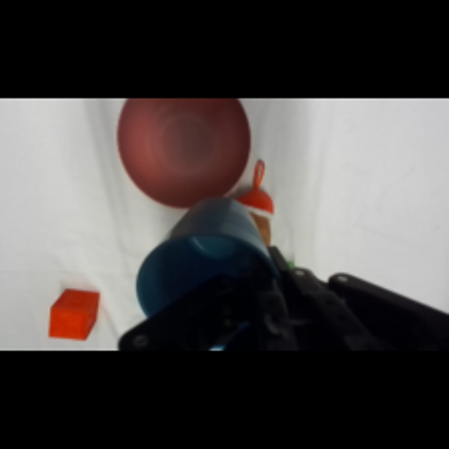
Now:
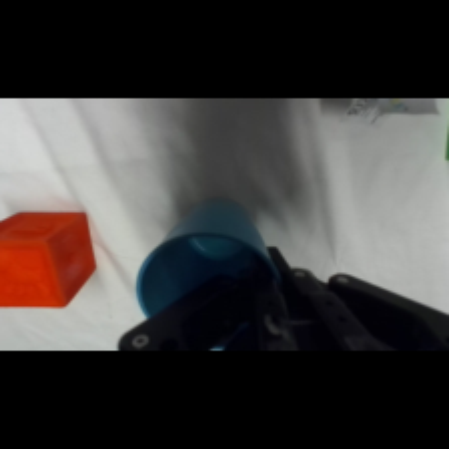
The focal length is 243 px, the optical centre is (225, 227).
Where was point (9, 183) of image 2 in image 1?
[65, 275]
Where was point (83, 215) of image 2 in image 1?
[98, 293]
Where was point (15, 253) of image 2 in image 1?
[71, 314]
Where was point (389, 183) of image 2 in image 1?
hidden
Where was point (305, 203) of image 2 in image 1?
hidden
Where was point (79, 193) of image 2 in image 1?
[99, 283]
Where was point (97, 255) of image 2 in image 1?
[99, 312]
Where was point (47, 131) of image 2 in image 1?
[93, 257]
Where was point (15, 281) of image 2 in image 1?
[65, 326]
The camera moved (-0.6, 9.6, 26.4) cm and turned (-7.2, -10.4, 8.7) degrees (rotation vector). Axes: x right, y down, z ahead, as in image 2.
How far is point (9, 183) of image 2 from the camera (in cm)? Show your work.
In image 1: (65, 275)
Lens distortion: small
With the camera's turn undone = (65, 275) rotated by (7.2, 10.4, -8.7) degrees = (130, 259)
Shift in x = 130 - 9 = 121 px
Pixels from centre = 130 - 225 = -95 px
Depth = (focal length × move right - pixels from centre × move ahead) / shift = (243 × (-0.6) - (-95) × 26.4) / 121 = (-145.8 - (-2508)) / 121 = 2362.2 / 121 = 19.5 cm
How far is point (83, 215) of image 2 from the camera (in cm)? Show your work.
In image 1: (98, 293)
Lens distortion: small
With the camera's turn undone = (98, 293) rotated by (7.2, 10.4, -8.7) degrees = (160, 271)
Shift in x = 160 - 83 = 77 px
Pixels from centre = 160 - 225 = -65 px
Depth = (focal length × move right - pixels from centre × move ahead) / shift = (243 × (-0.6) - (-65) × 26.4) / 77 = (-145.8 - (-1716)) / 77 = 1570.2 / 77 = 20.4 cm
